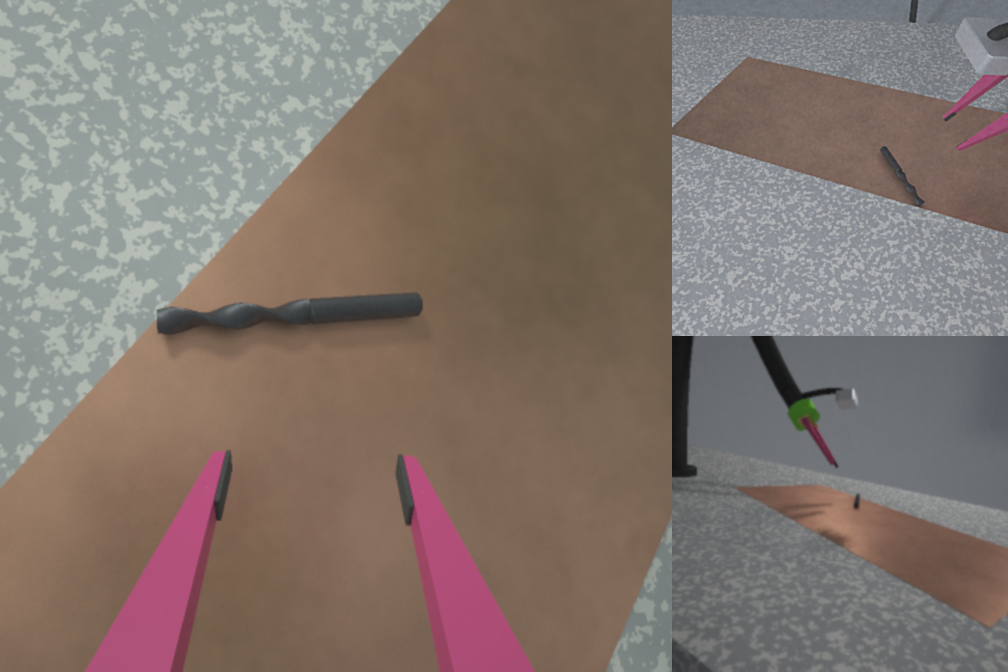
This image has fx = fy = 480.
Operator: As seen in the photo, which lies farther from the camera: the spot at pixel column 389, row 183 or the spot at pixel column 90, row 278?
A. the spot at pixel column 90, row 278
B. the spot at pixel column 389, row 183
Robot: B.
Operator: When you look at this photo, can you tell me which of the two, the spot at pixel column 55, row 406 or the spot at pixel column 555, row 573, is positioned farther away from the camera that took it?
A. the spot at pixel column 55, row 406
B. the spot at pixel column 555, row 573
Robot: B.
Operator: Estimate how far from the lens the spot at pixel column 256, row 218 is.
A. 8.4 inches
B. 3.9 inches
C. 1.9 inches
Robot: A.
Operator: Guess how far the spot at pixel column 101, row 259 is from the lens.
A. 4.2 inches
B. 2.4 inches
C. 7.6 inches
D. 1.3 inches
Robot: C.
